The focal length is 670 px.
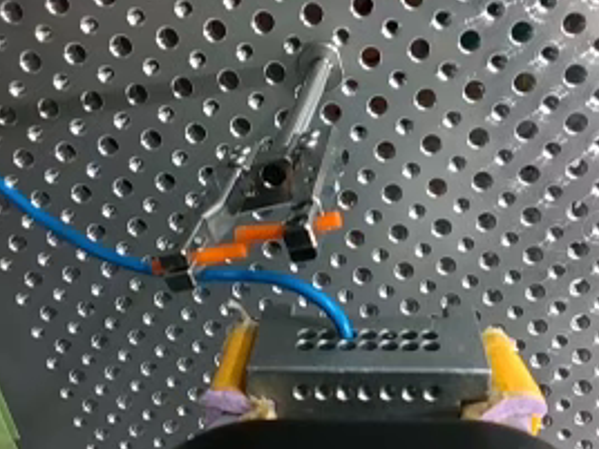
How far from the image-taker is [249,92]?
287mm

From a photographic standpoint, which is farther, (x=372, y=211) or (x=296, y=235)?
(x=372, y=211)

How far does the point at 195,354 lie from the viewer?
13.84 inches

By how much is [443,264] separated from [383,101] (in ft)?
0.273

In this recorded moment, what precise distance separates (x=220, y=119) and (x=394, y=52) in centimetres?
7.9

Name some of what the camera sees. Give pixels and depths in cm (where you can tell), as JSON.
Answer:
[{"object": "blue cable", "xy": [23, 204]}, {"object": "orange-tipped clip", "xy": [264, 231], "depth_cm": 13.4}, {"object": "metal connector", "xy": [365, 378]}]

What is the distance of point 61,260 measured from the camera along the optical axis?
13.24 inches

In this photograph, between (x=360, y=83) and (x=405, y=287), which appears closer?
(x=360, y=83)

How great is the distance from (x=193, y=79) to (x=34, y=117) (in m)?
0.073

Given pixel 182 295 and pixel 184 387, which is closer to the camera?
pixel 182 295

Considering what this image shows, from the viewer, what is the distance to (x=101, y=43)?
28.7cm

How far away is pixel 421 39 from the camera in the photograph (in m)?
0.270

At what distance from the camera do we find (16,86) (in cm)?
30.3

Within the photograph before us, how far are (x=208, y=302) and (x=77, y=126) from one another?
10.1 cm

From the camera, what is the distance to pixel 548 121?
0.902ft

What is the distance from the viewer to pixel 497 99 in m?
0.274

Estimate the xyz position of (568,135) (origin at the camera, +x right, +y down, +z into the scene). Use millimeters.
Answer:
(113, -38, 276)

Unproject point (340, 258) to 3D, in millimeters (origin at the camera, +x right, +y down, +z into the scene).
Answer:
(20, 16, 320)
